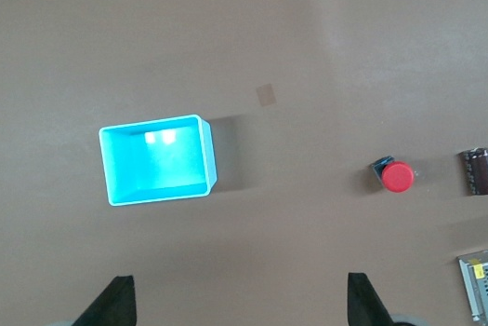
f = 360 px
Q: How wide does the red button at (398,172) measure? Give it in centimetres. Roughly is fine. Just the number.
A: 4
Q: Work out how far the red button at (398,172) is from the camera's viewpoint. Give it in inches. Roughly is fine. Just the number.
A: 18
